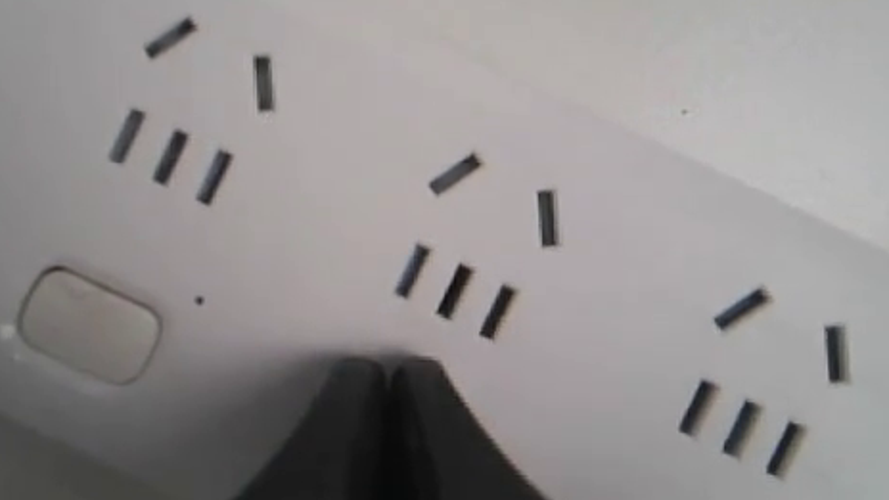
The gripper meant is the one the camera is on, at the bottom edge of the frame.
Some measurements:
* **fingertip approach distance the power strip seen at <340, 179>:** 0.8 in
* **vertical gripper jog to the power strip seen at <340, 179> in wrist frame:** up: 1.3 in
